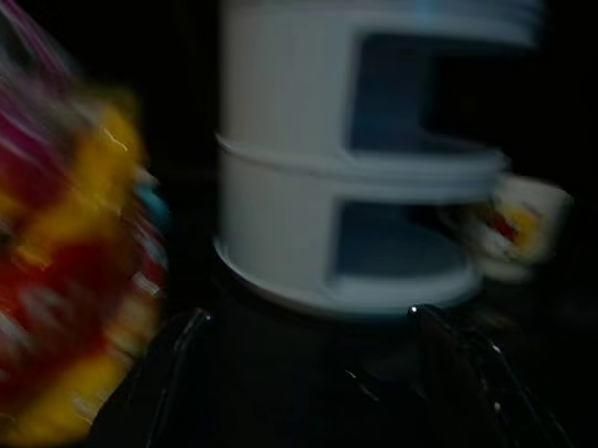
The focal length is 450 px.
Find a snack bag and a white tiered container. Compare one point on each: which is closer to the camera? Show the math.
Snack bag: pixel (22, 275), depth ≈ 19.2 cm
White tiered container: pixel (363, 176), depth ≈ 30.4 cm
Comparison: 19.2 < 30.4
Closer to the camera: snack bag
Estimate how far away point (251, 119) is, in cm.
33.1
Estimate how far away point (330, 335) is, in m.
0.351
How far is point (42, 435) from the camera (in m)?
0.215
